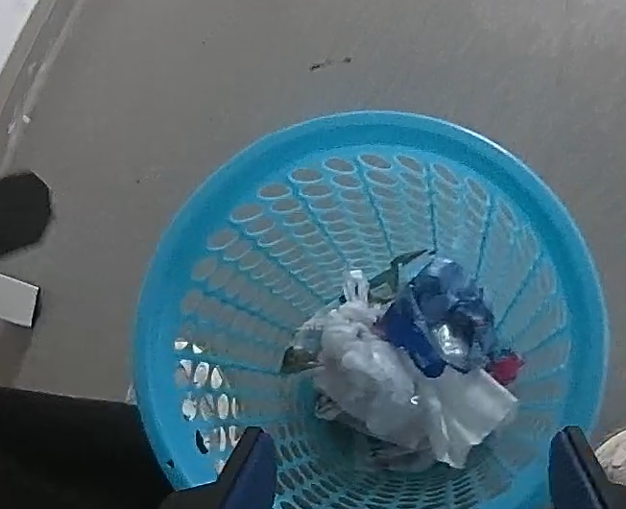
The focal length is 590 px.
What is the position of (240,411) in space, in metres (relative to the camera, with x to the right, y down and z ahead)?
(-0.055, 0.113, 0.418)

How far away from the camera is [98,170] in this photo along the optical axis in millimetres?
699

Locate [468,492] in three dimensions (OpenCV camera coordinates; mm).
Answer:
(96, 151, 344)

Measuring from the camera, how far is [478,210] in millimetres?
359

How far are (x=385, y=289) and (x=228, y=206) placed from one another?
184mm

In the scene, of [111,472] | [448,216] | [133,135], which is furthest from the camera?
[133,135]

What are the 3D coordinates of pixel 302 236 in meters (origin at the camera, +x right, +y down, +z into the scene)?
(-0.008, -0.013, 0.437)

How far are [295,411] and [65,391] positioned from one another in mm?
300

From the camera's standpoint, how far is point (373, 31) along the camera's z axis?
25.62 inches

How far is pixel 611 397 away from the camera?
470 mm

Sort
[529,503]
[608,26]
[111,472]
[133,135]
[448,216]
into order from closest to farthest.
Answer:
1. [529,503]
2. [111,472]
3. [448,216]
4. [608,26]
5. [133,135]

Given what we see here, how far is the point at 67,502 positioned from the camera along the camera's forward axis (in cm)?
29.3

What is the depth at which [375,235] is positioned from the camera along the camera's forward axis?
46.6cm

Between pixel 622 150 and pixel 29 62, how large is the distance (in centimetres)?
77.9

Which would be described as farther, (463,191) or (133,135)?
(133,135)

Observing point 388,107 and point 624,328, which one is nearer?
point 624,328

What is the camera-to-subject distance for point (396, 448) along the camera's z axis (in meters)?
0.481

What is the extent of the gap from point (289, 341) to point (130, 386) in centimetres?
21.7

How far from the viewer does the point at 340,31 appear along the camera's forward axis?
0.662 meters

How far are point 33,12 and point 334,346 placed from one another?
26.38 inches

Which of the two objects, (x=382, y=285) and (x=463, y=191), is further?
(x=382, y=285)

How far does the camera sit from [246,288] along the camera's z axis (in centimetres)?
42.3

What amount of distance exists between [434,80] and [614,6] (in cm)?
24.1
